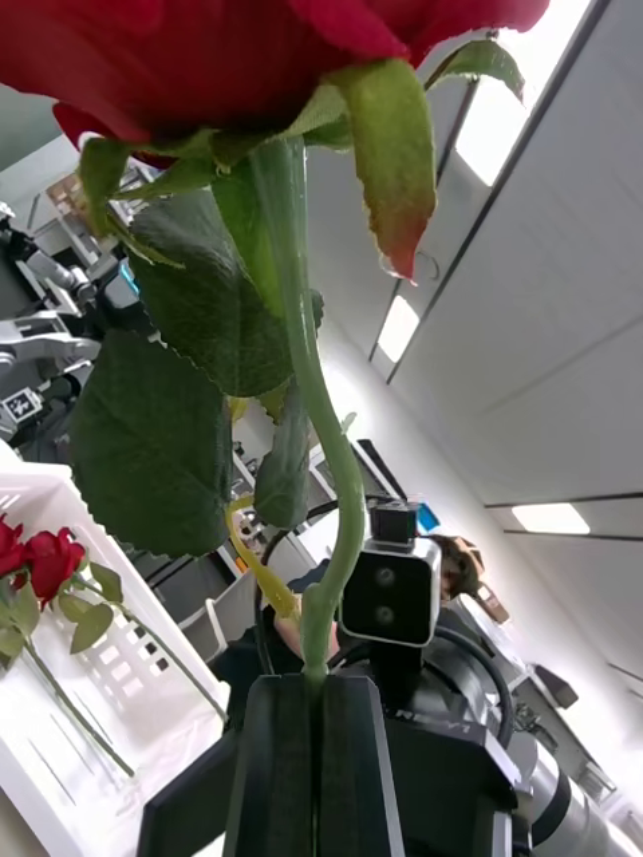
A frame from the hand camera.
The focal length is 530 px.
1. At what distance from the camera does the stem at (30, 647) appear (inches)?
21.2 inches
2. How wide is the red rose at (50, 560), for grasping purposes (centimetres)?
5.9 centimetres
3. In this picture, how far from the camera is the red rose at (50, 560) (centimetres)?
58.3 centimetres
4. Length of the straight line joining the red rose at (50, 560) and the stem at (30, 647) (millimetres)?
91 millimetres
